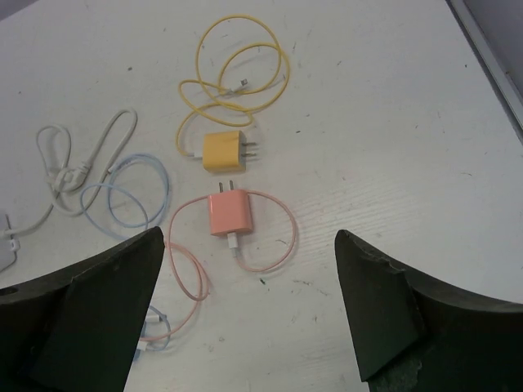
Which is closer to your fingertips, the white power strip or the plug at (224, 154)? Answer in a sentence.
It's the plug.
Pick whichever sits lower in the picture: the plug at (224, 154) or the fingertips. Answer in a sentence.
The fingertips are lower in the picture.
